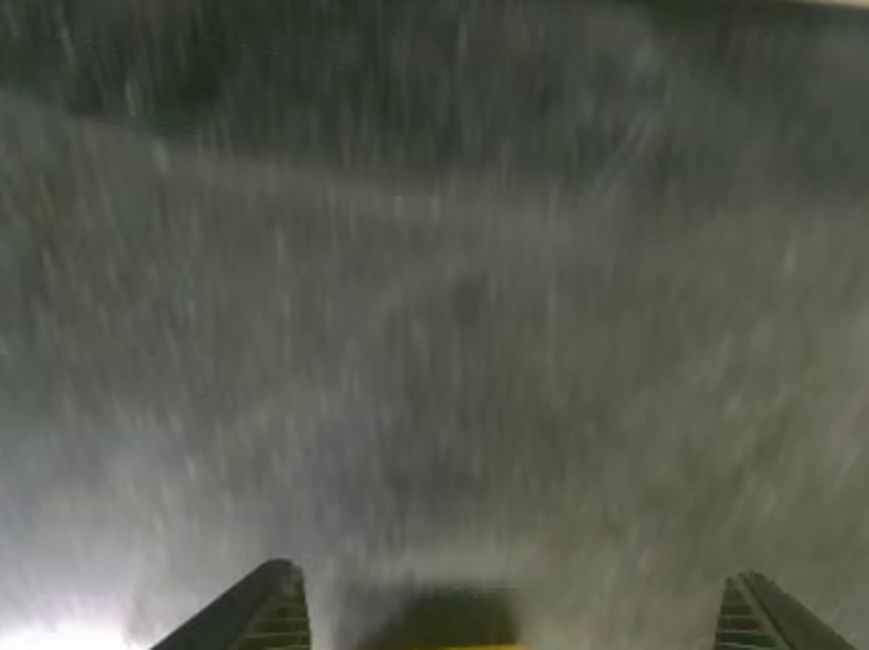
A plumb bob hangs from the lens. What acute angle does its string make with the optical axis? 10°
